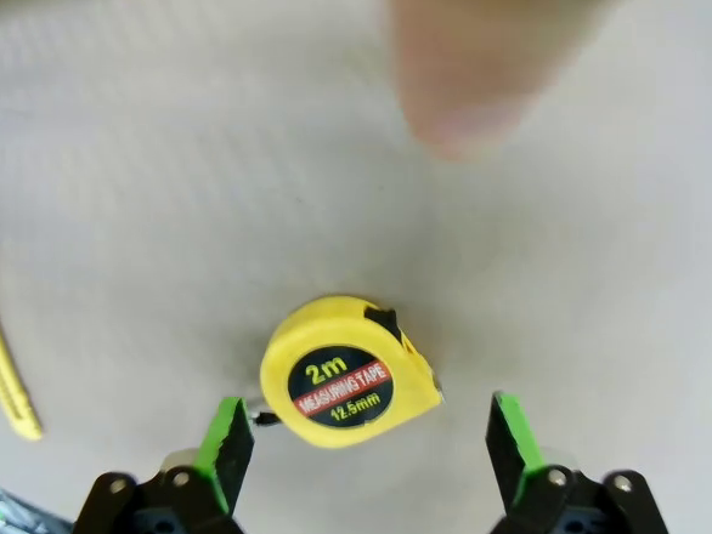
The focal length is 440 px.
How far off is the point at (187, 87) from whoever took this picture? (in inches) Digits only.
6
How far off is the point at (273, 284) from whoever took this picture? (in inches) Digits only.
7
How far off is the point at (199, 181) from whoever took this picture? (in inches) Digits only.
6
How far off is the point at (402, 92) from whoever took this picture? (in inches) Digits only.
5
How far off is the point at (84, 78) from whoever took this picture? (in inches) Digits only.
5
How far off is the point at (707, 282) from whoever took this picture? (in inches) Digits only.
6
